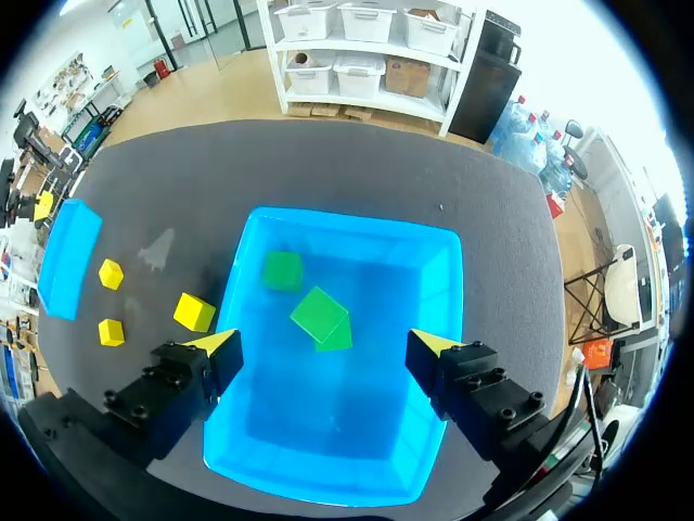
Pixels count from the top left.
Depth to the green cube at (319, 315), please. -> Roughly 14.9cm.
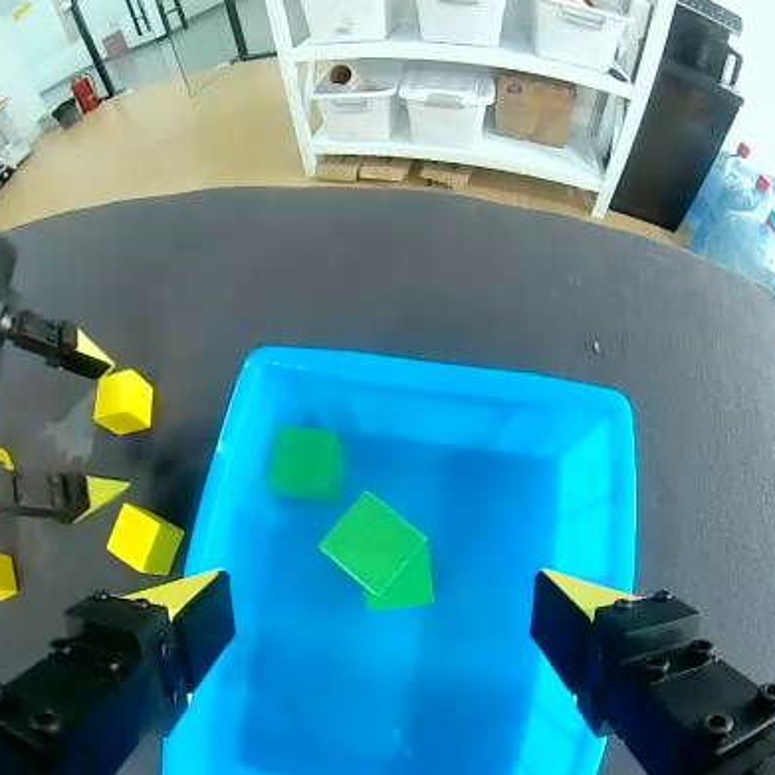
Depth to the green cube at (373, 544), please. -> Roughly 14.9cm.
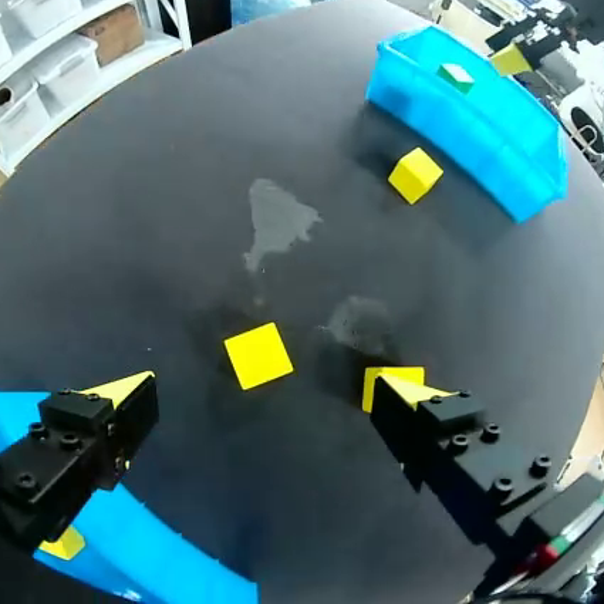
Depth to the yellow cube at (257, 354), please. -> Roughly 16.1cm.
